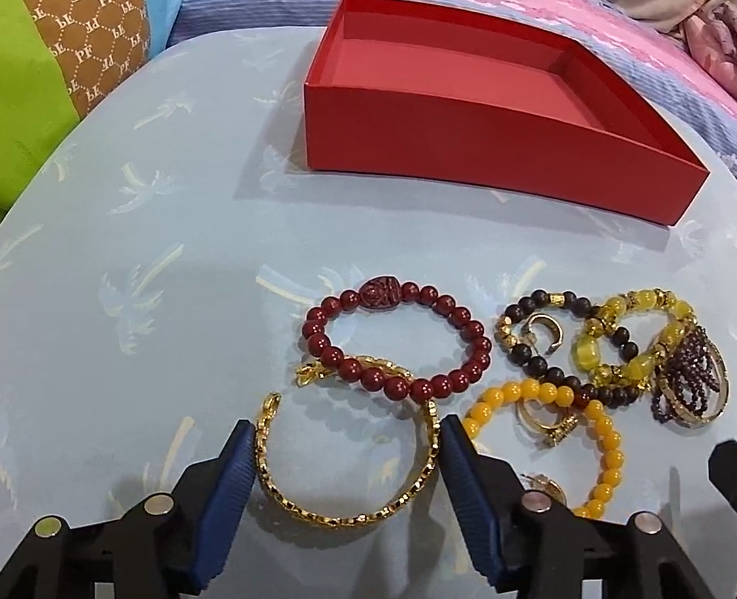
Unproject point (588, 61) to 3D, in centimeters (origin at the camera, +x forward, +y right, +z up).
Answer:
(29.6, 21.6, 23.2)

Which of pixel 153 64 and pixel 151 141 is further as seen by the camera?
pixel 153 64

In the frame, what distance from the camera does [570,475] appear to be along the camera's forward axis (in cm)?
12.3

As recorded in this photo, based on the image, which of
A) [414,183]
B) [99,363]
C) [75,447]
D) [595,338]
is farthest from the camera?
[414,183]

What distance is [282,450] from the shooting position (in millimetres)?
121

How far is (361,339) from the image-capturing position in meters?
0.148

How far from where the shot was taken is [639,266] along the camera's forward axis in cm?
18.8

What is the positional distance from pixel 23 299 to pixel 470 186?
0.780ft

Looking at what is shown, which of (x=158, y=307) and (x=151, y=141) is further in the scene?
(x=151, y=141)

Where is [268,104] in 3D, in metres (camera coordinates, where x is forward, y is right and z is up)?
(0.247, -0.066, 0.135)

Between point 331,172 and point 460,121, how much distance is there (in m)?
0.072

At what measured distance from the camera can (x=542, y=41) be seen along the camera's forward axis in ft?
1.058

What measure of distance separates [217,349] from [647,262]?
22.7cm

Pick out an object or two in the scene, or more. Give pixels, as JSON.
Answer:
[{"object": "gold bangle", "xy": [344, 471]}]

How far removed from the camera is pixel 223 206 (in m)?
0.183

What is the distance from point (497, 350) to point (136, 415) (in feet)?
0.450

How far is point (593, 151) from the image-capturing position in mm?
176

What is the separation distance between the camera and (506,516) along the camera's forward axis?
7.0 centimetres
